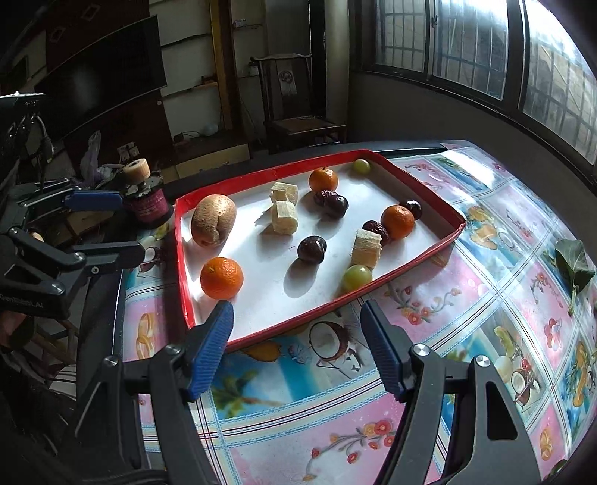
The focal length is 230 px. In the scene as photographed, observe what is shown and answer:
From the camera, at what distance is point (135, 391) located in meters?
0.056

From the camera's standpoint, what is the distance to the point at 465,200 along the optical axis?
0.292 meters

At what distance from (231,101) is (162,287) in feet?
6.424

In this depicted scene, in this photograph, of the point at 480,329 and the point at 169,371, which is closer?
the point at 169,371

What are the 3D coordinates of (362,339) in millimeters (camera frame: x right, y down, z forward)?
(53, 74, 165)

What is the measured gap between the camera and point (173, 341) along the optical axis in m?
0.163

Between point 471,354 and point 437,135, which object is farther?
point 437,135

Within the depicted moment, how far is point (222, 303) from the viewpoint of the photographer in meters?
0.111

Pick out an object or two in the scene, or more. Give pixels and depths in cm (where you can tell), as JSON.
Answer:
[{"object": "brown kiwi", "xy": [213, 220], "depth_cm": 21.4}, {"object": "fruit-print cloth", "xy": [485, 335]}, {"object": "red-rimmed white tray", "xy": [418, 257], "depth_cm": 17.8}]

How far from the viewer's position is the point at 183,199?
0.862ft

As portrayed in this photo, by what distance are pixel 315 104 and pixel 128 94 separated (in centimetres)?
156.1

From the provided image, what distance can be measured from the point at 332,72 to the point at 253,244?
72.01 inches

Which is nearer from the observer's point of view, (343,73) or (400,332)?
(400,332)

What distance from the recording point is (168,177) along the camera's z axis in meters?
1.476

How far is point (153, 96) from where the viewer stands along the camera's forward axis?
132.1 cm

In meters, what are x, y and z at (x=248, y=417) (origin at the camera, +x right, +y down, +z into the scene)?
(-0.033, 0.120, 0.125)

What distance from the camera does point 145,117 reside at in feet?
4.638

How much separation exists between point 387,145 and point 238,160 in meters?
1.458
